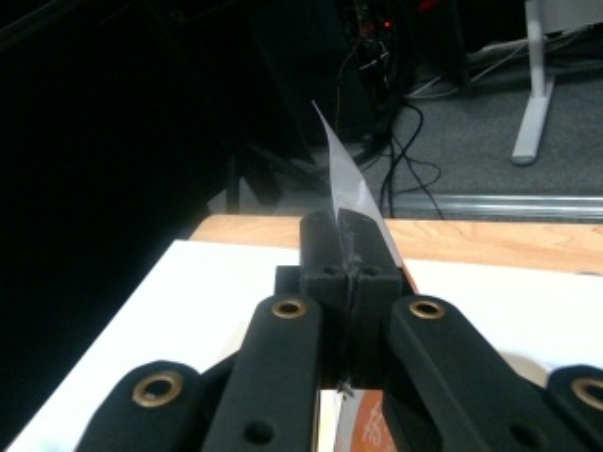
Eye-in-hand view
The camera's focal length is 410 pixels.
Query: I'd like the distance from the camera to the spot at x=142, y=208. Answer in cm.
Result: From the viewpoint of this photo, the spot at x=142, y=208 is 129 centimetres away.
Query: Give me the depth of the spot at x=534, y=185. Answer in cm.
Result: The scene depth at the spot at x=534, y=185 is 133 centimetres.
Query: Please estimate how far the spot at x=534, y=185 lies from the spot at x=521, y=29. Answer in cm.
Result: From the spot at x=534, y=185 to the spot at x=521, y=29 it is 101 centimetres.
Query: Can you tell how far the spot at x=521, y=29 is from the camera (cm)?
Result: The spot at x=521, y=29 has a depth from the camera of 191 centimetres.
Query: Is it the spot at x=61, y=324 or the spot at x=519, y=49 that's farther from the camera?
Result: Comparing the spot at x=61, y=324 with the spot at x=519, y=49, the object at greater depth is the spot at x=519, y=49.
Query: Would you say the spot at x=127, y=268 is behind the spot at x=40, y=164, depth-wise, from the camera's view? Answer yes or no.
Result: Yes
